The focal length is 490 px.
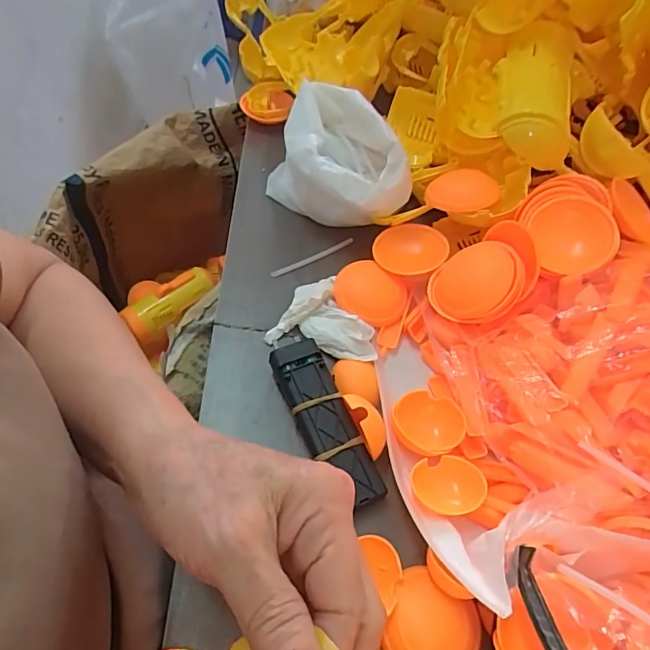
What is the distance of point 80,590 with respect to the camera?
17.7 centimetres

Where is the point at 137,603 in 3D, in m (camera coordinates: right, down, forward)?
(-0.096, 0.143, 0.248)

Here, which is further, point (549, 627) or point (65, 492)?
point (549, 627)

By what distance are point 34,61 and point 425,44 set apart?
74.1 centimetres

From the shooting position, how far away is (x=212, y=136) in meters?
0.703

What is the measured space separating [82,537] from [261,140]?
0.390 meters

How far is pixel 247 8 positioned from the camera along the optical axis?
0.544m

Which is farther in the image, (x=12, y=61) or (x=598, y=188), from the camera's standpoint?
(x=12, y=61)

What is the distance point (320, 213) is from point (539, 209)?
0.166m

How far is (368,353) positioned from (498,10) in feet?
1.008

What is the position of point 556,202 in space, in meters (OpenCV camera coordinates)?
(0.158, -0.083, 0.331)

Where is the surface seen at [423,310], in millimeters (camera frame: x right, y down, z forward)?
(72, -10, 358)

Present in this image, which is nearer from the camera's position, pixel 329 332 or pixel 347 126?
pixel 329 332

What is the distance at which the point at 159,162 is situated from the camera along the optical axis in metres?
0.663

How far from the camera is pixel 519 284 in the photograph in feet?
1.014

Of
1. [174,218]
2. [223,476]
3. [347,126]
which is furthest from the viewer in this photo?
[174,218]

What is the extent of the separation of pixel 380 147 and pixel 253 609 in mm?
330

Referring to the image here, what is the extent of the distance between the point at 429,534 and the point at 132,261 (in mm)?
667

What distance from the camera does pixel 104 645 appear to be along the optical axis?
0.629ft

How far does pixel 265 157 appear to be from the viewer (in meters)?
0.457

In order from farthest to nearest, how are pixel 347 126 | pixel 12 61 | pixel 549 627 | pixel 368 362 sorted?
pixel 12 61, pixel 347 126, pixel 368 362, pixel 549 627

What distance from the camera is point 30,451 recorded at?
179mm

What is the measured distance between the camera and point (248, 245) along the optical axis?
1.347 ft
